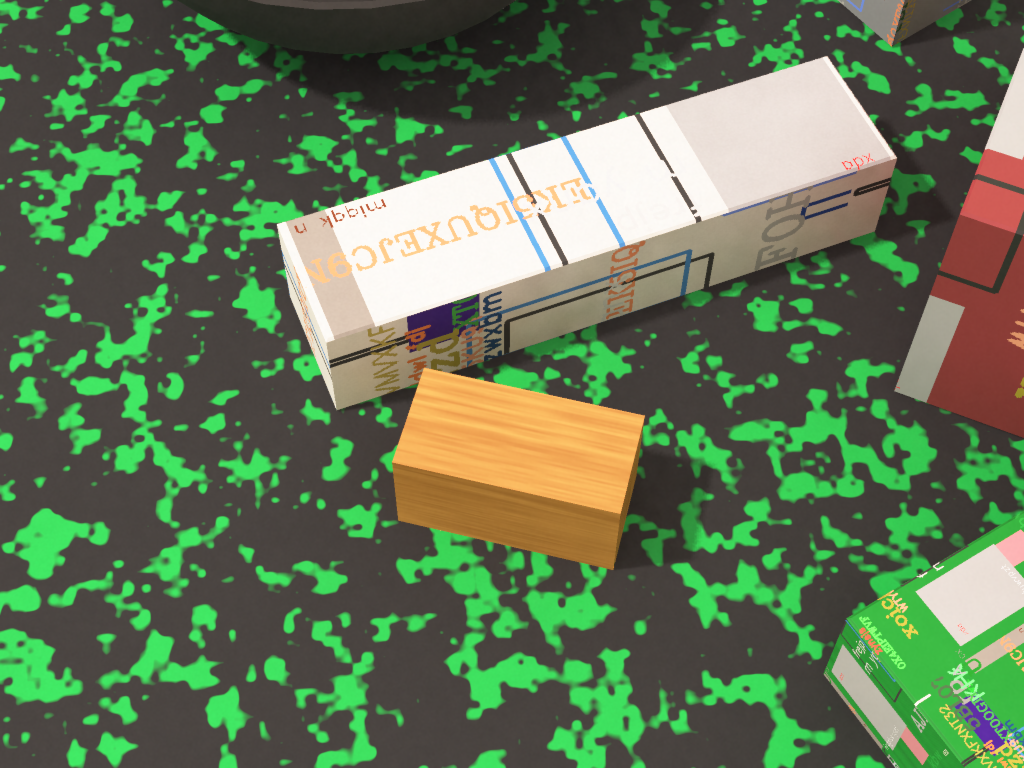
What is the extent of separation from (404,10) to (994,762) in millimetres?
269

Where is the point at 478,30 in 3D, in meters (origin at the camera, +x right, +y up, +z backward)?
(-0.012, 0.121, -0.574)

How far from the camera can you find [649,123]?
1.648 ft

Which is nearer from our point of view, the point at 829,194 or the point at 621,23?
the point at 829,194

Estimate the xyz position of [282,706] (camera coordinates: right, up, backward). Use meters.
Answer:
(-0.061, -0.085, -0.441)

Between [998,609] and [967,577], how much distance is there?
0.011 m

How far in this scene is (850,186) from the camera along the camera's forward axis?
0.500m

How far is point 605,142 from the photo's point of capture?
1.635 feet

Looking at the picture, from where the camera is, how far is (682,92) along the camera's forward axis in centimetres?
55.9

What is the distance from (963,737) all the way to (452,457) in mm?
147

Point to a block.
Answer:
(517,467)

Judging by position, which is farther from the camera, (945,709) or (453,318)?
(453,318)

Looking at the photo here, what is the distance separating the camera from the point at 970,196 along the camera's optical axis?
0.426 meters

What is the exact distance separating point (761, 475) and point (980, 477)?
63 mm

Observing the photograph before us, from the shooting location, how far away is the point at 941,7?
572 mm

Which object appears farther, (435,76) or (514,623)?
(435,76)

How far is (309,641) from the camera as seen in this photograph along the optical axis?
1.479ft

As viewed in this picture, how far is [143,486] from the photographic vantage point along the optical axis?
1.562 ft
